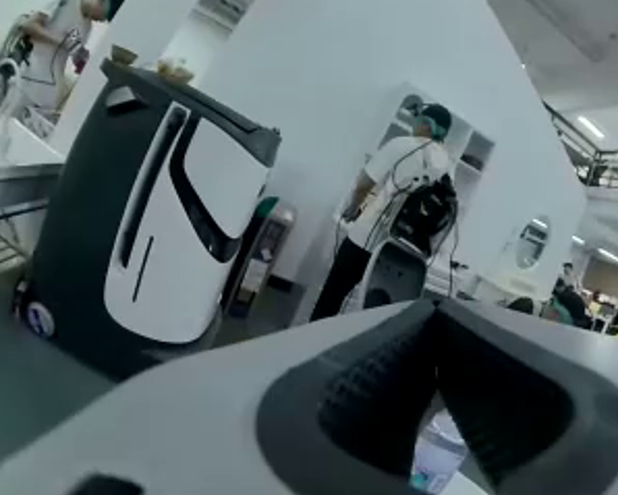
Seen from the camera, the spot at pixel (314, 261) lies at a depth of 2.54 m.
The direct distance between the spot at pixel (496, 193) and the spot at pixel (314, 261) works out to 1.69 m.
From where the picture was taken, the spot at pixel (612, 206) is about 3.56 m away.
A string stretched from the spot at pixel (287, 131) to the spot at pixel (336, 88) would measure 0.50 m.
